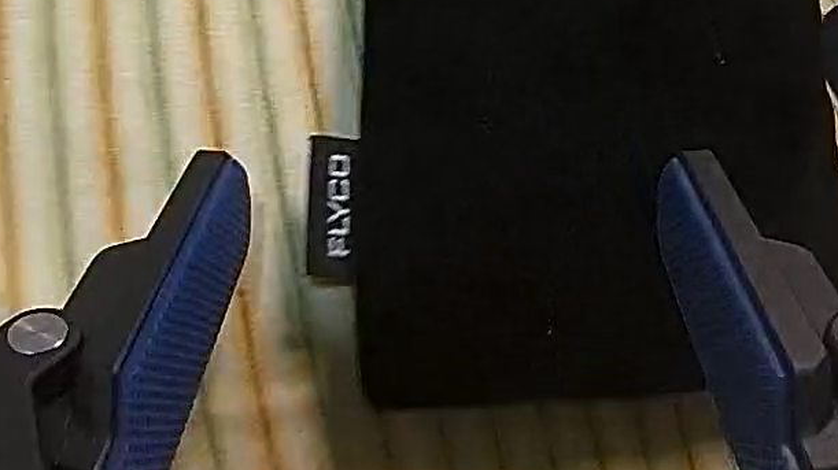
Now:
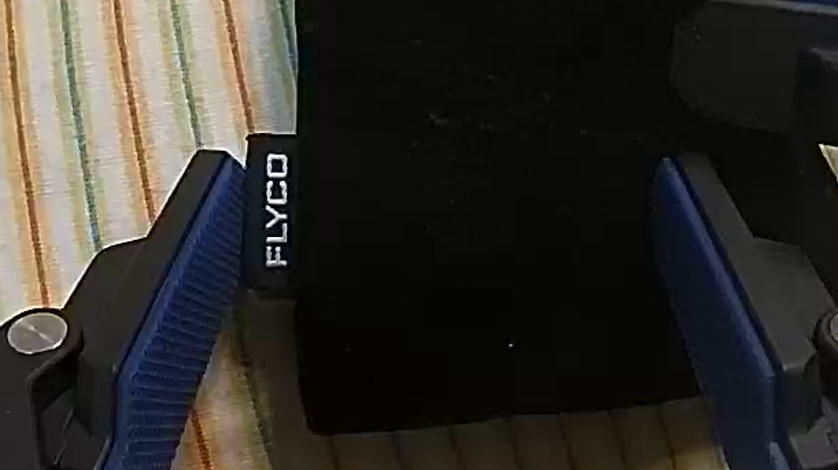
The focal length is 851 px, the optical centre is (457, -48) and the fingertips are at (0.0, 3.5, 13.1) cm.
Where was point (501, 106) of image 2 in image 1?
[554, 119]
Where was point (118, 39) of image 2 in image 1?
[201, 43]
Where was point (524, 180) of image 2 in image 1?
[572, 187]
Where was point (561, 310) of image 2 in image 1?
[599, 305]
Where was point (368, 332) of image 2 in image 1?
[426, 317]
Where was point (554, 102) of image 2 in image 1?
[601, 118]
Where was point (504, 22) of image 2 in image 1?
[559, 45]
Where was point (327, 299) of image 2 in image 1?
[382, 287]
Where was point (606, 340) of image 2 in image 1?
[637, 334]
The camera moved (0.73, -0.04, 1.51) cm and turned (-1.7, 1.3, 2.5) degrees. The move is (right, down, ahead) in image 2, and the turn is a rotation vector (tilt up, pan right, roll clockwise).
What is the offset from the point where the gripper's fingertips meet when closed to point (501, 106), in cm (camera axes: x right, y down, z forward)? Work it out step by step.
Match in image 1: (554, 119)
Lens distortion: small
Corrected for the turn = (554, 119) rotated by (1.7, -1.3, -2.5) degrees = (541, 89)
Shift in x = 541 - 501 = 40 px
Pixels from centre = 541 - 457 = 84 px
Depth = (focal length × move right - pixels from centre × move ahead) / shift = (851 × 0.73 - 84 × 1.51) / 40 = (621.23 - 126.84) / 40 = 494.39 / 40 = 12.4 cm
Right of the camera = (x - centre x) × depth / focal length = (501 - 457) × 12.4 / 851 = 0.6 cm
Down from the camera = (y - centre y) × depth / focal length = (106 - (-48)) × 12.4 / 851 = 2.2 cm
From the fingertips = (right, down, depth) - fingertips = (0.6, 2.2, 12.4) - (0.0, 3.5, 13.1) = (0.6, -1.3, -0.7) cm
Between the fingers? maybe
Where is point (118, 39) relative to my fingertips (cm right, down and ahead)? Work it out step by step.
Match in image 1: (201, 43)
Lens distortion: too large to triangulate
Depth ≈ 13.3 cm
Right of the camera ≈ -5.6 cm
Down from the camera ≈ 1.4 cm
From the fingertips = (right, down, depth) - fingertips = (-5.6, 1.4, 13.3) - (0.0, 3.5, 13.1) = (-5.6, -2.1, 0.2) cm
Between the fingers? no
